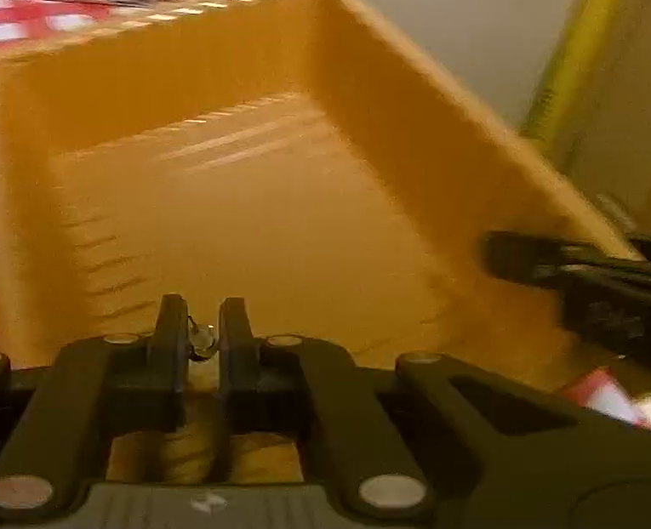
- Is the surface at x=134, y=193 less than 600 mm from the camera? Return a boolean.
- true
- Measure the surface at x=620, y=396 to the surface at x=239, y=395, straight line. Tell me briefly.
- approx 279 mm
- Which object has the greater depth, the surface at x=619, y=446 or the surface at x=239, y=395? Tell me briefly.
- The surface at x=239, y=395, I'd say.
